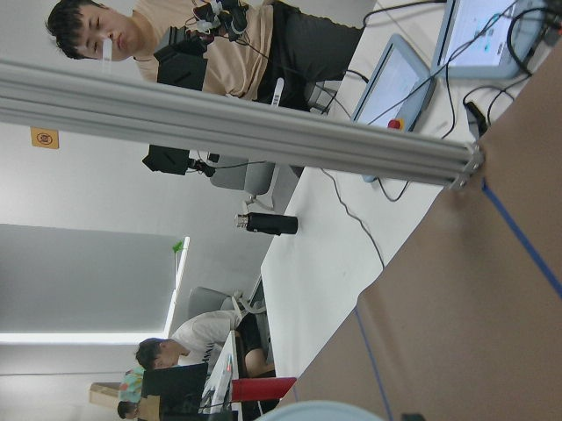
Prompt: Could you estimate how far the spot at pixel x=299, y=60 is from the camera?
a: 247.1 centimeters
b: 421.1 centimeters
c: 145.0 centimeters
d: 85.0 centimeters
Response: c

Prompt: Please determine whether the spot at pixel x=437, y=256 is closer to the camera than the spot at pixel x=270, y=141.
a: No
b: Yes
Response: a

Prompt: how much deeper in the frame is the spot at pixel x=166, y=398 than the spot at pixel x=259, y=388
a: 220.4 centimeters
b: 77.8 centimeters
c: 155.8 centimeters
d: 110.1 centimeters
Response: b

Prompt: So how far is the spot at pixel x=299, y=60 from the spot at pixel x=500, y=274?
a: 112.9 centimeters
b: 237.4 centimeters
Response: a

Prompt: Estimate the distance between the camera and the spot at pixel x=471, y=156.
a: 55.8 centimeters
b: 153.5 centimeters
c: 92.6 centimeters
Response: a

Prompt: Estimate the camera's range to the spot at pixel x=500, y=274.
a: 20.2 centimeters
b: 53.0 centimeters
c: 32.7 centimeters
Response: b

